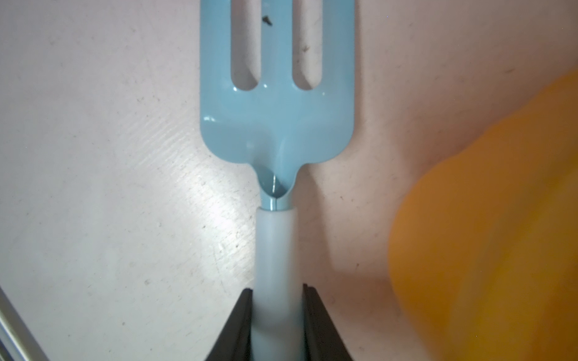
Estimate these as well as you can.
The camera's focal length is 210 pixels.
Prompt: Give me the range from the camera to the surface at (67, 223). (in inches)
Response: 4.4

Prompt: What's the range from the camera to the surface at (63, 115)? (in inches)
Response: 4.2

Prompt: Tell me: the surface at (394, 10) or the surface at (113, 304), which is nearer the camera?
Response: surface at (394, 10)

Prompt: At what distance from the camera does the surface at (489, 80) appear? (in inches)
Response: 3.6

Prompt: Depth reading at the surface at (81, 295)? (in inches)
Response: 4.5

